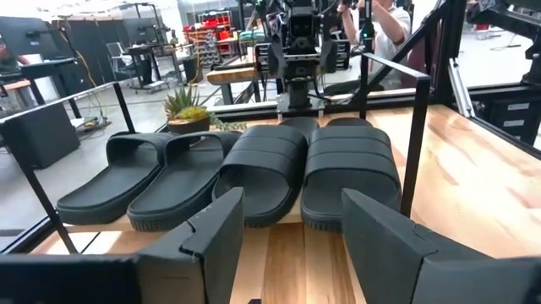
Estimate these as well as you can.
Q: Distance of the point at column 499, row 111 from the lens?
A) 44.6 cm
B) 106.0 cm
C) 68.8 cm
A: C) 68.8 cm
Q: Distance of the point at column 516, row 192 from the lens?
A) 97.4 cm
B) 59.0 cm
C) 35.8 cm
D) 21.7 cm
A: C) 35.8 cm
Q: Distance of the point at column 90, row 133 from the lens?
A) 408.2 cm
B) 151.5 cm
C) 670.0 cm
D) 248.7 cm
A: A) 408.2 cm
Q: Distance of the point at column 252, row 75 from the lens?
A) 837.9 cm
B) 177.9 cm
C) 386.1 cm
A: B) 177.9 cm
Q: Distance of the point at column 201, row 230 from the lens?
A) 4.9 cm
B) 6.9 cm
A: B) 6.9 cm
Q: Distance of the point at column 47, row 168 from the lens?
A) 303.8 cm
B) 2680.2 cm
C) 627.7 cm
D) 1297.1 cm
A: A) 303.8 cm
